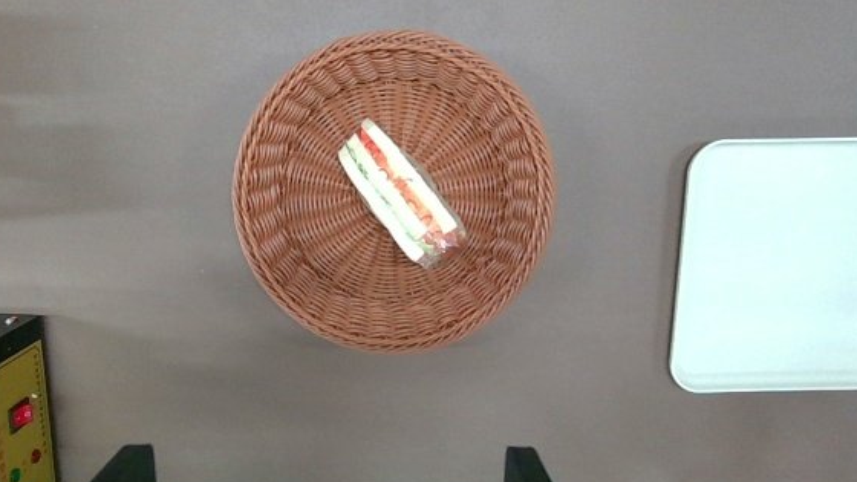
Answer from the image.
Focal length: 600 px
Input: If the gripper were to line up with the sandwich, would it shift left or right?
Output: right
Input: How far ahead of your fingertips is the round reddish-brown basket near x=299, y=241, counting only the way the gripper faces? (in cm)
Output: about 43.4 cm
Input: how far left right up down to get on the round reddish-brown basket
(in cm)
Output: left 6.5 cm / up 0.5 cm
